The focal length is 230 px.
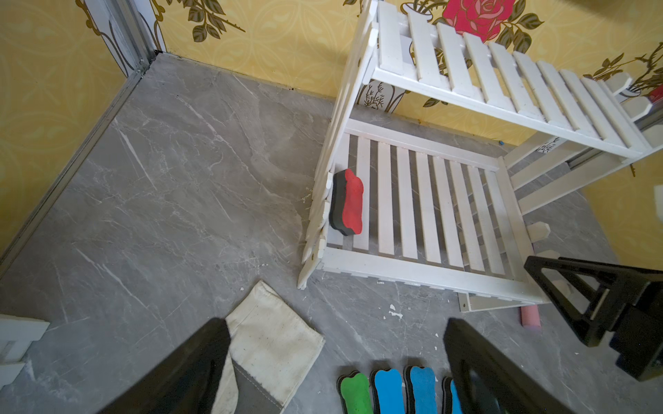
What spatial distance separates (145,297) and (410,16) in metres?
0.436

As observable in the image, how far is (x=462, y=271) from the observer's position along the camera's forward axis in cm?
26.8

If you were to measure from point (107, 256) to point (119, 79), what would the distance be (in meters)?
0.369

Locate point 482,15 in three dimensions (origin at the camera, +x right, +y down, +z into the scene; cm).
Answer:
(28.2, -32.9, 43.6)

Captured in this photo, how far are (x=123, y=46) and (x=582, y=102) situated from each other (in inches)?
29.08

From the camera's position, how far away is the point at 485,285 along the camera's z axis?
0.871ft

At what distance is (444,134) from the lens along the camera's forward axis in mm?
616

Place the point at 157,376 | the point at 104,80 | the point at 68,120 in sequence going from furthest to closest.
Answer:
the point at 104,80
the point at 68,120
the point at 157,376

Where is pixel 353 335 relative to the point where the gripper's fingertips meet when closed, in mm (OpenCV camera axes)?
(31, 138, 250)

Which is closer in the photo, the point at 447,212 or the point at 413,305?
the point at 447,212

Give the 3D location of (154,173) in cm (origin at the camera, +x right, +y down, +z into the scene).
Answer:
(-29.4, -4.2, 38.1)

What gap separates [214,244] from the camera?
35.4 cm

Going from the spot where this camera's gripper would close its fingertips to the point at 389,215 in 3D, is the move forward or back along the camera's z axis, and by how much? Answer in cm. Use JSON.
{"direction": "forward", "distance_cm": 19.8}

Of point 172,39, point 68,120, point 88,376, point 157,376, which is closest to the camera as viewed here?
point 157,376

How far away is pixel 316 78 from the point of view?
0.556m

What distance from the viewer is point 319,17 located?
451 millimetres

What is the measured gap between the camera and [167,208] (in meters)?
0.361

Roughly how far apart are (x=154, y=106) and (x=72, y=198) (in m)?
0.198

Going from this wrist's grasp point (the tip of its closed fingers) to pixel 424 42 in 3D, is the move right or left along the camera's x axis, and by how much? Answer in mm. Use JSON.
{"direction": "right", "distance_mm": 77}

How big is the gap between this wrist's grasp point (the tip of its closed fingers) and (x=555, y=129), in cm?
22.8

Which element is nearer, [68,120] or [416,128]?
[68,120]

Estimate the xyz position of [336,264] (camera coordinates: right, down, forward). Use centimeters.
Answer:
(0.4, 6.1, 23.8)

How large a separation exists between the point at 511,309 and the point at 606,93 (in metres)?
0.353

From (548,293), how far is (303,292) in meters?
0.292

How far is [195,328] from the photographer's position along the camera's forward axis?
0.303 m

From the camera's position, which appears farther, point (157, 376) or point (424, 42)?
point (424, 42)

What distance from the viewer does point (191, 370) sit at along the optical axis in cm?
7.7
